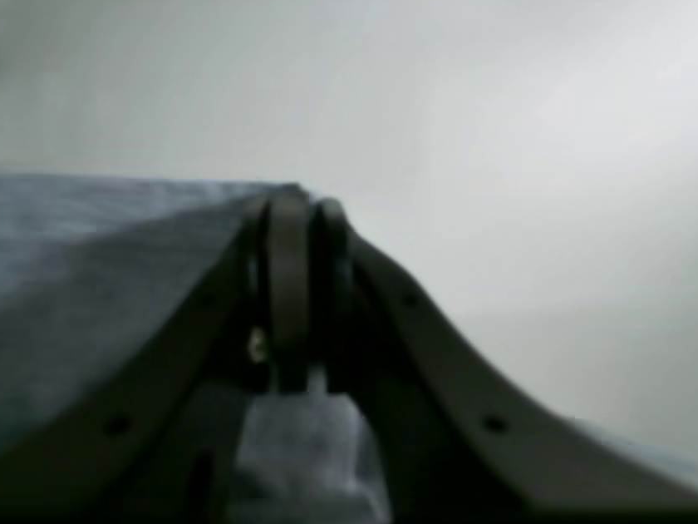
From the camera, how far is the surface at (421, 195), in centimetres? The camera is 15.6 cm from the surface at (421, 195).
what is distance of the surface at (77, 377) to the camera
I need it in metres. It's 0.124 m away.
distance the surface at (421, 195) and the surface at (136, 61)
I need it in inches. roughly 3.8 in
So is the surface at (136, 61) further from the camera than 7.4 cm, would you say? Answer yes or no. yes
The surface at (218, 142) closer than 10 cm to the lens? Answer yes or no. no
